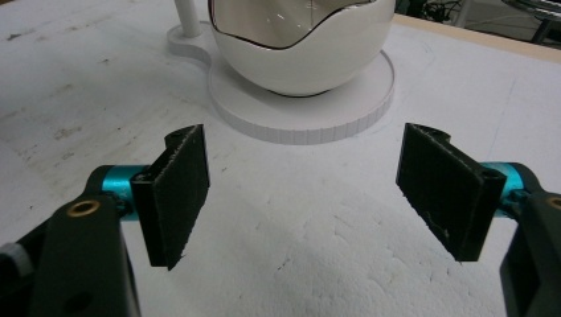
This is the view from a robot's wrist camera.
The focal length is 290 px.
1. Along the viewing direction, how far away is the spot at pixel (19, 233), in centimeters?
17.8 centimeters
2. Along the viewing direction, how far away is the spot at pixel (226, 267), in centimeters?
15.6 centimeters
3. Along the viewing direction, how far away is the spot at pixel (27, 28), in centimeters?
38.9 centimeters
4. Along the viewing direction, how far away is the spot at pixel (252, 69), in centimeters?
19.8 centimeters
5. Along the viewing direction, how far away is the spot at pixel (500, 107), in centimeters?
23.0 centimeters
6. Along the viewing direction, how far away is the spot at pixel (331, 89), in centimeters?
21.5 centimeters
